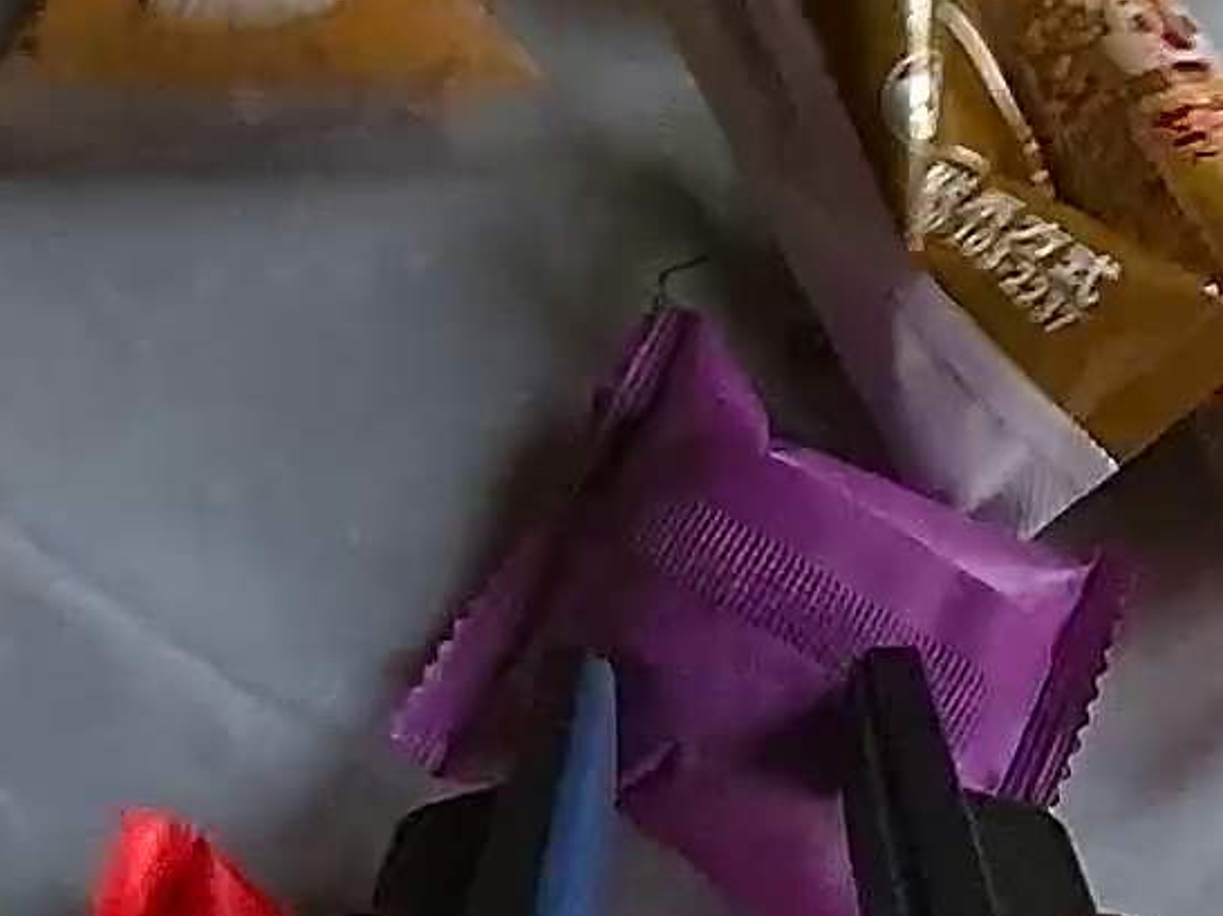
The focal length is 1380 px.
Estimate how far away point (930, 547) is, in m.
0.134
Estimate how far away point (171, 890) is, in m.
0.121
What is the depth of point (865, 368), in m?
0.153
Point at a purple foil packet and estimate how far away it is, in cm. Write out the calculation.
Pixel: (711, 558)
Edges: (669, 848), (886, 479)
Size in pixels = √((886 − 669)² + (848 − 479)²) = 428 px
Actual size ≈ 4.3 cm
Depth = focal length × actual size / size in pixels = 1380 × 4.3 / 428 = 13.9 cm
